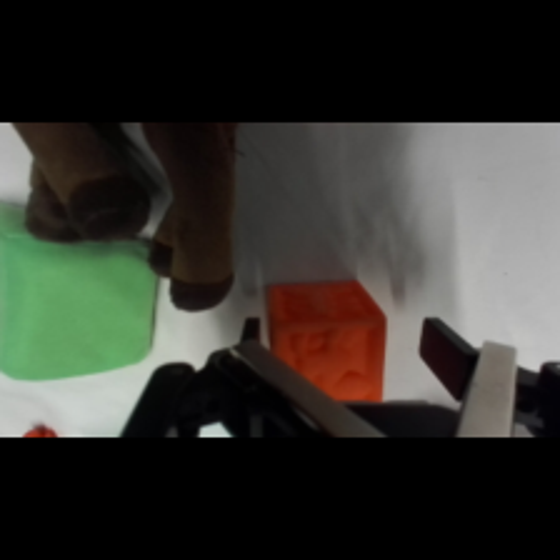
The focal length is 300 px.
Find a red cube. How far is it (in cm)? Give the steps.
Pixel: (328, 338)
Edges: (271, 341), (383, 341)
Size in pixels = 383 - 271 = 112 px
Actual size: about 5.2 cm
Depth = focal length * actual size / size in pixels = 300 * 5.2 / 112 = 13.9 cm
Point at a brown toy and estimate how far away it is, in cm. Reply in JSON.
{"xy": [188, 201], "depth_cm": 11.5}
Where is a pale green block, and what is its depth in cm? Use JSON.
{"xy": [76, 306], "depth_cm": 14.6}
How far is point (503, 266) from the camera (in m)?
0.180
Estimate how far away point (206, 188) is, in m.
0.113
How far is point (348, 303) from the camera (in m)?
0.152
